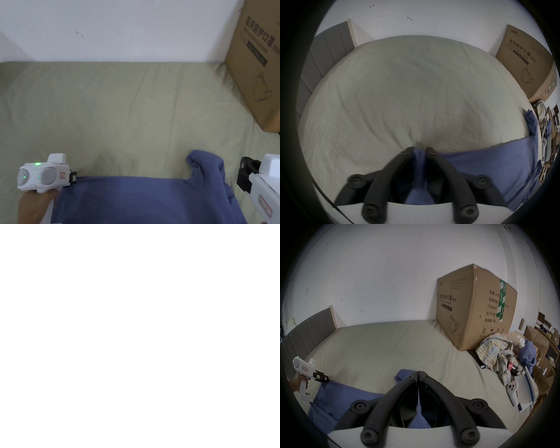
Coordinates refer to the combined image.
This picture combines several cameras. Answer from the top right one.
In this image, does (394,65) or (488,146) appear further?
(394,65)

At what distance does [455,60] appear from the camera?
0.248 m

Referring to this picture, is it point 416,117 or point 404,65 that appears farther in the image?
point 404,65

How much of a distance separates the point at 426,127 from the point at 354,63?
0.412 meters

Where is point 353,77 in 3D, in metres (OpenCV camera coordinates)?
(-0.214, -0.113, 0.194)

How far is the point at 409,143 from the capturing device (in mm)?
114

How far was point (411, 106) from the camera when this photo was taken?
14.4 cm

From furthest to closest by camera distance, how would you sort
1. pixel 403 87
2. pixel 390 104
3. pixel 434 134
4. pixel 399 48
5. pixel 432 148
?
pixel 399 48 → pixel 403 87 → pixel 390 104 → pixel 434 134 → pixel 432 148

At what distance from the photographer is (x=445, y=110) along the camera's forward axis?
0.142 m

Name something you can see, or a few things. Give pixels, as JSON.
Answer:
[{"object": "blue shirt", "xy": [491, 163]}, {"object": "grey headboard", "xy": [325, 60]}]

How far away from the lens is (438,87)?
16.9 cm

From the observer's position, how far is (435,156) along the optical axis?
80mm

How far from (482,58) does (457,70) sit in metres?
0.320

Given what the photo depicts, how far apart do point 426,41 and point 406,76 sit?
0.394 metres

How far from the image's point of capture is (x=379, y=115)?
0.134 m

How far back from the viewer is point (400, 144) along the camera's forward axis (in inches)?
4.42

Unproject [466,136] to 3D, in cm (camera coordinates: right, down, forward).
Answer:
(7.6, 4.0, 12.0)

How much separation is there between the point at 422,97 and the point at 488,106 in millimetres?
160
